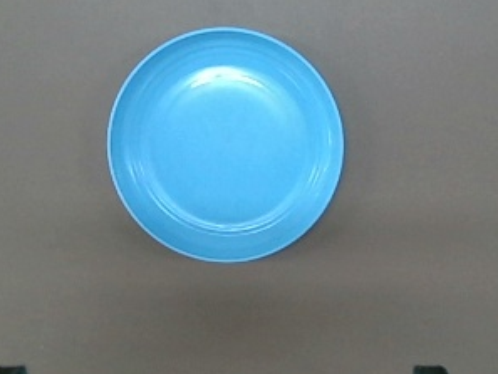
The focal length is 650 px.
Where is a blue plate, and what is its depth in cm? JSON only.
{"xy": [225, 145], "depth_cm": 56.1}
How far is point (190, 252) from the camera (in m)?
0.552
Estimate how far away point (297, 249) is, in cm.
57.4
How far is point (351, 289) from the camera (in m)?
0.576
